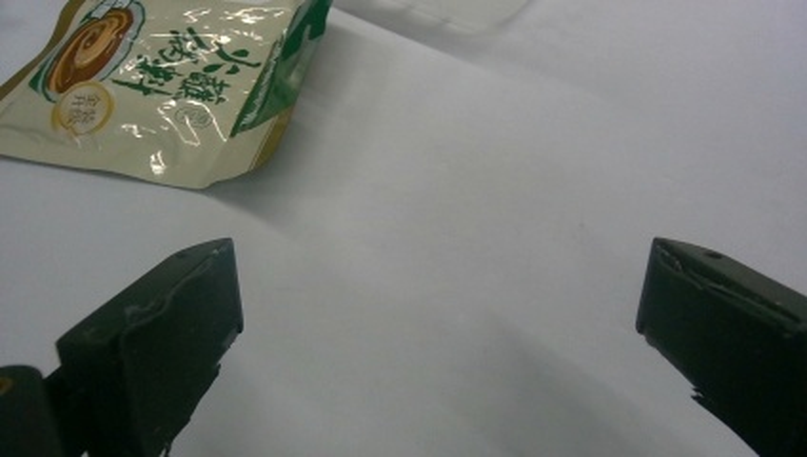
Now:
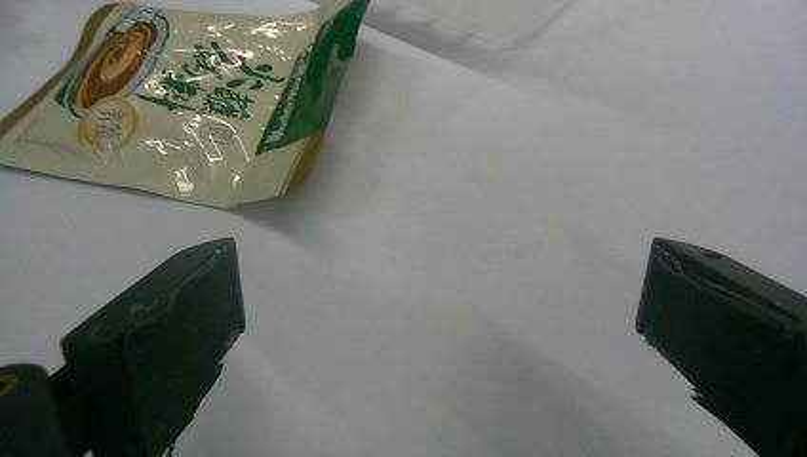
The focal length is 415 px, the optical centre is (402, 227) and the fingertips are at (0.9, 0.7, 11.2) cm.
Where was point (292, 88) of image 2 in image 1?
[267, 72]
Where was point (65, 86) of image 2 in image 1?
[40, 71]
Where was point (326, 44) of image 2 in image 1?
[299, 28]
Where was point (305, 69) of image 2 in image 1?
[279, 52]
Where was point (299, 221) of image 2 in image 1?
[271, 201]
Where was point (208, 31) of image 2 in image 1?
[184, 17]
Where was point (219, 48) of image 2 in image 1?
[195, 33]
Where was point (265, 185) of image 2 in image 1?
[236, 165]
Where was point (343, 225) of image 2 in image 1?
[317, 206]
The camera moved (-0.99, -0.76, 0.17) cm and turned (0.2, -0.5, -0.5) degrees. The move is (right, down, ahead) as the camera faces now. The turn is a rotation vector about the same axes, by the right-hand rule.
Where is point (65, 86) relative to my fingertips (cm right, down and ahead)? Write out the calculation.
Match in image 1: (40, 71)
Lens distortion: small
Corrected for the turn = (40, 71) rotated by (-0.2, 0.5, 0.5) degrees = (48, 71)
Shift in x = 48 − 65 = -17 px
Pixels from centre = 48 − 402 = -354 px
Depth = (focal length × move right − pixels from centre × move ahead) / shift = (415 × (-0.99) − (-354) × 0.17) / (-17) = (-410.85 − (-60.18)) / (-17) = -350.67 / (-17) = 20.6 cm
Right of the camera ≈ -16.9 cm
Down from the camera ≈ -7.1 cm
Offset = (right, down, depth) − fingertips = (-16.9, -7.1, 20.6) − (0.9, 0.7, 11.2) = (-17.8, -7.8, 9.4) cm
Would closing now pinch that exact spot? no
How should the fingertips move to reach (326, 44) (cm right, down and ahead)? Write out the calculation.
Match in image 1: (299, 28)
Lens distortion: small
Corrected for the turn = (299, 28) rotated by (-0.2, 0.5, 0.5) degrees = (305, 29)
Shift in x = 305 − 326 = -21 px
Pixels from centre = 305 − 402 = -97 px
Depth = (focal length × move right − pixels from centre × move ahead) / shift = (415 × (-0.99) − (-97) × 0.17) / (-21) = (-410.85 − (-16.49)) / (-21) = -394.36 / (-21) = 18.8 cm
Right of the camera = (x − centre x) × depth / focal length = (326 − 402) × 18.8 / 415 = -3.4 cm
Down from the camera = (y − centre y) × depth / focal length = (44 − 227) × 18.8 / 415 = -8.3 cm
Offset = (right, down, depth) − fingertips = (-3.4, -8.3, 18.8) − (0.9, 0.7, 11.2) = (-4.3, -9.0, 7.6) cm
Would closing now pinch that exact spot? no
